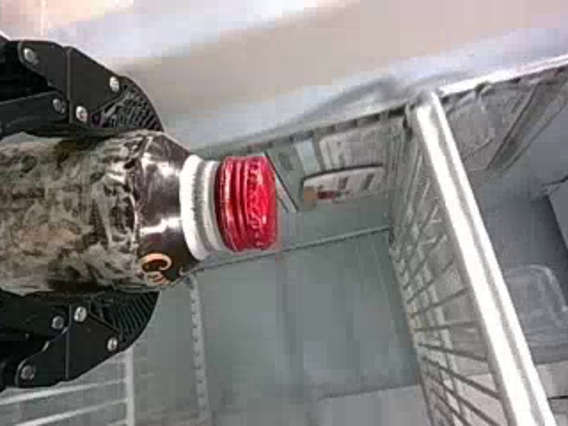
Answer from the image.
> If you stretched a string from point 462,265 straight to point 542,242, how long would it be, in centimeters?
38.3
> Let me know whether point 462,265 is farther from the camera than 40 cm. True or false?
False
> Please compute the straight-line distance between point 134,325 and point 439,329. In centimeters, please.
23.8
> Report the depth value at point 336,231. In centimeters, please.
47.0
> Of the two, point 437,299 and point 542,242, which is closest to the camera?
point 437,299
> Point 134,325 is how far from the camera, in centimeters?
15.3
> What is the distance between the camera and point 520,132, in centimeters?
28.8
> At what distance from the camera does point 439,329 appear, in centimeters?
30.0
